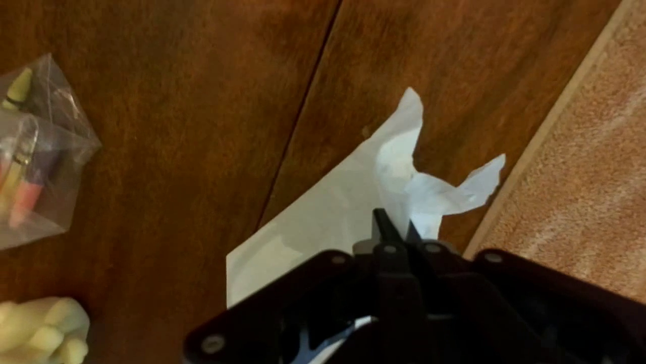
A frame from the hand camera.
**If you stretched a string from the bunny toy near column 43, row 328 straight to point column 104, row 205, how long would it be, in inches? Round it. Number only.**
3

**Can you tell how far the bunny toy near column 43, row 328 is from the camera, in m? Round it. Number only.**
0.22

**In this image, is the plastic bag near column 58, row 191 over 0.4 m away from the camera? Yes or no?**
No

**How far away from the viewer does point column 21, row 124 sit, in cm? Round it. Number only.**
18

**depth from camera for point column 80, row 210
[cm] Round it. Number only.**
24

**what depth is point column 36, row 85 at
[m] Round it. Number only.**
0.20

